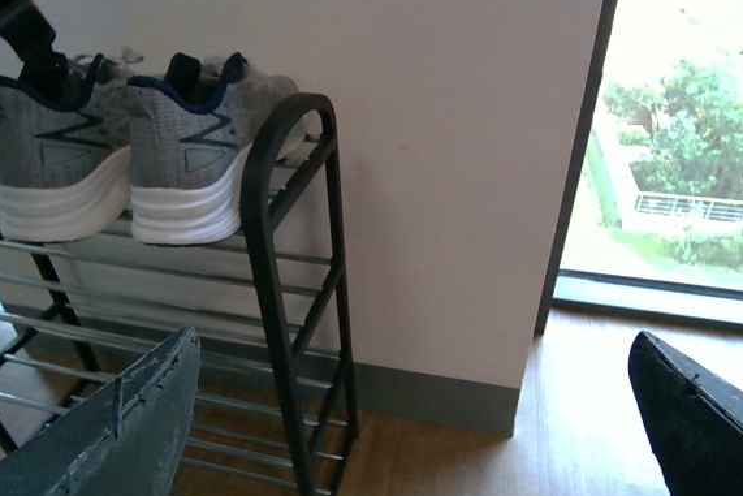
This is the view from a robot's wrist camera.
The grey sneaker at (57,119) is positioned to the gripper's left.
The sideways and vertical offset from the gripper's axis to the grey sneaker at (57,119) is 0.228 metres left and 0.044 metres down.
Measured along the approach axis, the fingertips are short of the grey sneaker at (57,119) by 0.272 metres.
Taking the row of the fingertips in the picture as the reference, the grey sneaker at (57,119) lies above it.
